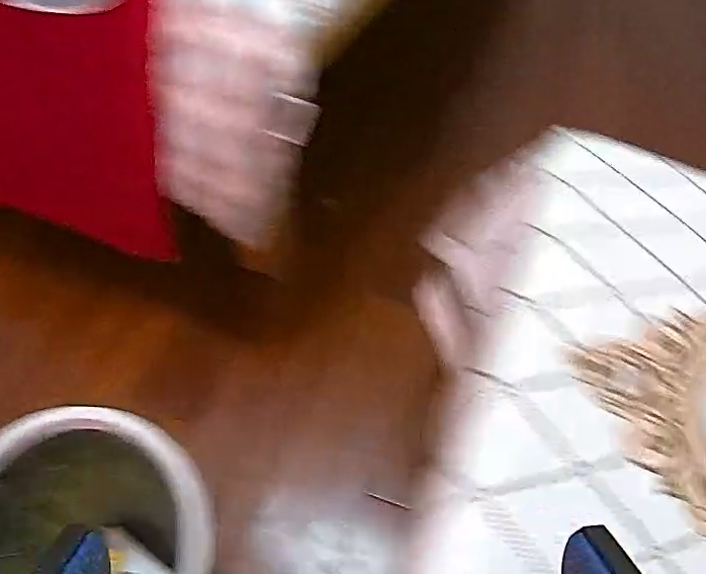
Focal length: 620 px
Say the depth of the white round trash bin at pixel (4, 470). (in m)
0.485 metres
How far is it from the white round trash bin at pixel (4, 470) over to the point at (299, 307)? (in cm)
52.3 centimetres
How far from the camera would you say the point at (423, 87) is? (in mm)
1341 millimetres
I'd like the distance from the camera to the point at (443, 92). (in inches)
52.3 inches
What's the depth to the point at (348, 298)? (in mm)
943 millimetres
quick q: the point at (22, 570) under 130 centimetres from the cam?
yes
